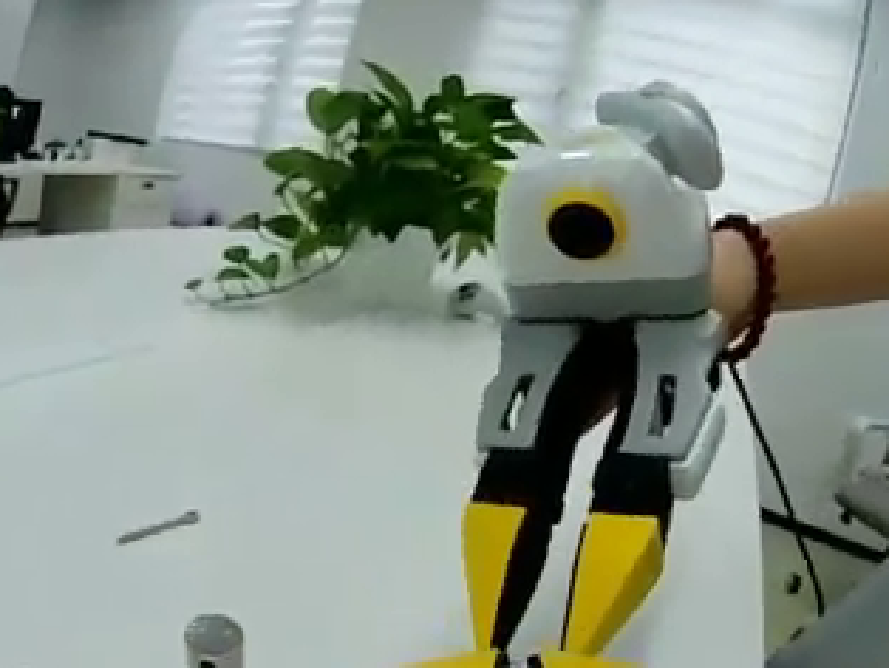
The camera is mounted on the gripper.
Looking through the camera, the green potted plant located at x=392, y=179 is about 30 inches away.
